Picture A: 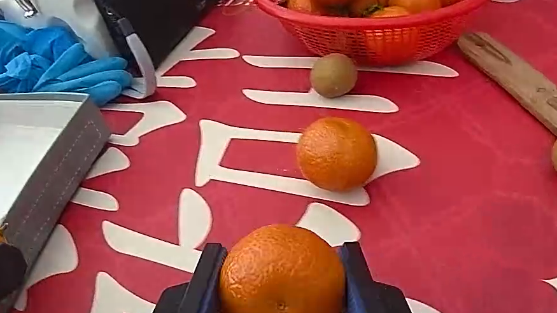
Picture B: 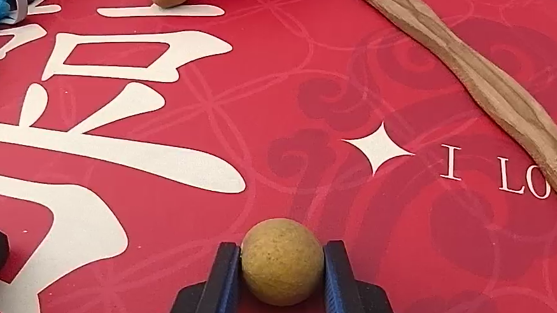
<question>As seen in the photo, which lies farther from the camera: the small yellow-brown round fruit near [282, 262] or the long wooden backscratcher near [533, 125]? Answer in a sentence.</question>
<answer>The long wooden backscratcher sits farther back.</answer>
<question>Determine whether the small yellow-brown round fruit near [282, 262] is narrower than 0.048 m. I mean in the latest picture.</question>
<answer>yes</answer>
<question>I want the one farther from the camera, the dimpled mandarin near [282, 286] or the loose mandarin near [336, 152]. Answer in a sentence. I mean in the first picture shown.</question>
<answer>That's the loose mandarin.</answer>
